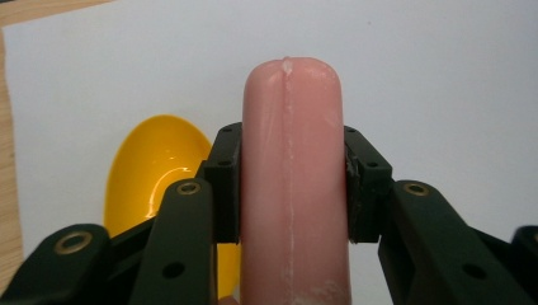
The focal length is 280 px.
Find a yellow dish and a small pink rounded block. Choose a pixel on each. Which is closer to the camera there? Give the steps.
Yellow dish: pixel (165, 149), depth ≈ 18.5 cm
Small pink rounded block: pixel (293, 219), depth ≈ 7.5 cm
Comparison: 7.5 < 18.5
Answer: small pink rounded block
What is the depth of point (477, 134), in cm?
25.4
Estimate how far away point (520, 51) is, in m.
0.299
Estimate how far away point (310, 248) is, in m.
0.073
